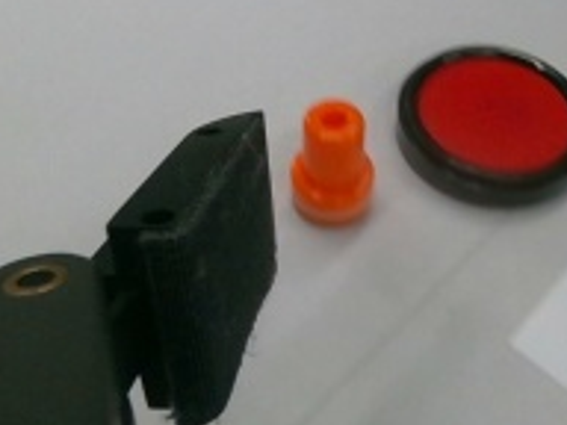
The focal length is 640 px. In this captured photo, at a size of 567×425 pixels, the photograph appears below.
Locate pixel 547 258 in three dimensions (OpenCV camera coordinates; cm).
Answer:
(8.3, 1.5, 19.1)

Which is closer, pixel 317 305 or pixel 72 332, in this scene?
pixel 72 332

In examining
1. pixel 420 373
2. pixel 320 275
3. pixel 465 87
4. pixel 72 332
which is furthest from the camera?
pixel 465 87

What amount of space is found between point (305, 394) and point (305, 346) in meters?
0.014

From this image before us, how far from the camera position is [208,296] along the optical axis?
8.4 centimetres

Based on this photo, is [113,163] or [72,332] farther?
[113,163]

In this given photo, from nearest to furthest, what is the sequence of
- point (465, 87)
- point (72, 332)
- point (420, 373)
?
point (72, 332), point (420, 373), point (465, 87)

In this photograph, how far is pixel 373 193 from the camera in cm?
21.0

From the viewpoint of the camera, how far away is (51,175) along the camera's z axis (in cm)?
22.0

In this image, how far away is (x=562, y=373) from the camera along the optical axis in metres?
0.169

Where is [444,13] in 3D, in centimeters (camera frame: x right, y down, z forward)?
(6.8, -8.4, 26.4)

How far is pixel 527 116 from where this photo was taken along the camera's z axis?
0.693 feet

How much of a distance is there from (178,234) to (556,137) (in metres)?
0.166

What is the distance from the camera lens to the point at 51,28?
0.263 m

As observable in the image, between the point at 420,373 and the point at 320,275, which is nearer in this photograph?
the point at 420,373

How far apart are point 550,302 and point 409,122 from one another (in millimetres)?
75

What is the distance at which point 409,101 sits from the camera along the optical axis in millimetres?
216

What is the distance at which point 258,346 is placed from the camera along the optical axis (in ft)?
0.593

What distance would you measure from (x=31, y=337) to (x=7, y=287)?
0.039ft

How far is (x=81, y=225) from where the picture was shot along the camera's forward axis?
20.8 cm

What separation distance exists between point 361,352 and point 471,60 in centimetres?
11.7

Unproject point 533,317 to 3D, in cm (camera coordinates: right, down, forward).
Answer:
(7.4, 3.1, 18.0)

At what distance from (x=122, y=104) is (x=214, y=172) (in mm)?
155
